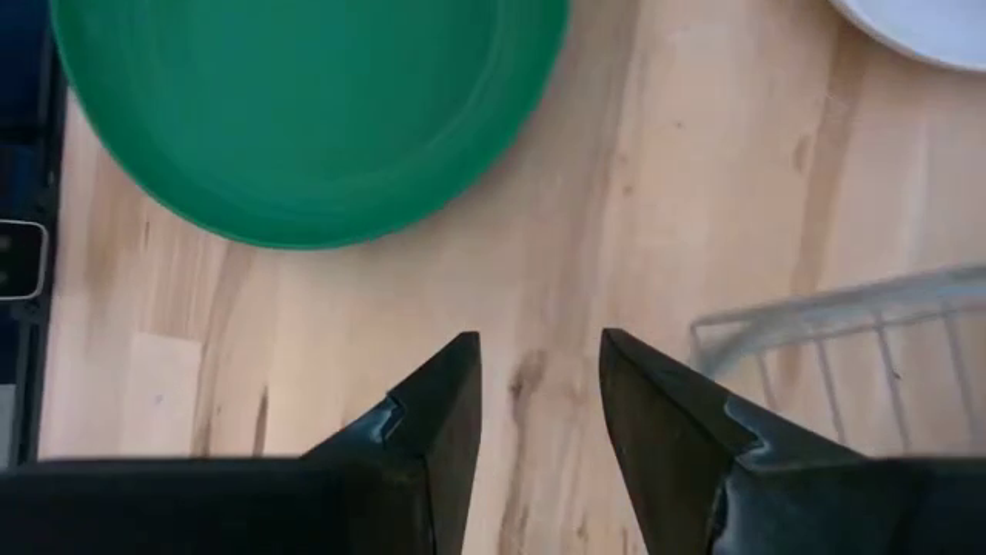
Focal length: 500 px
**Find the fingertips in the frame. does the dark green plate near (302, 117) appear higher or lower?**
higher

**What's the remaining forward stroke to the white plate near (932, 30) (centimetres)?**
15.2 centimetres

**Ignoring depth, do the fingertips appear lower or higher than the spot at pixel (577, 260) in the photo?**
lower

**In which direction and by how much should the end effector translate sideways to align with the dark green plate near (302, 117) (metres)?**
left by 0.112 metres

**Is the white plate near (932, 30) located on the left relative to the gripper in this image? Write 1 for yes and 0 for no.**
0

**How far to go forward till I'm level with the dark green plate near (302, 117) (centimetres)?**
18.1 centimetres

